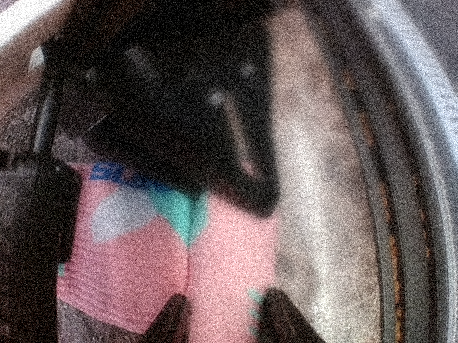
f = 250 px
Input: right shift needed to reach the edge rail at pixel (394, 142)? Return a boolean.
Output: true
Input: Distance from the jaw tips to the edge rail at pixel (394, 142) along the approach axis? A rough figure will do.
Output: ~7 cm
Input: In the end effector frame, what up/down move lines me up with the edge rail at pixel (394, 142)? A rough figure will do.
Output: 5 cm up
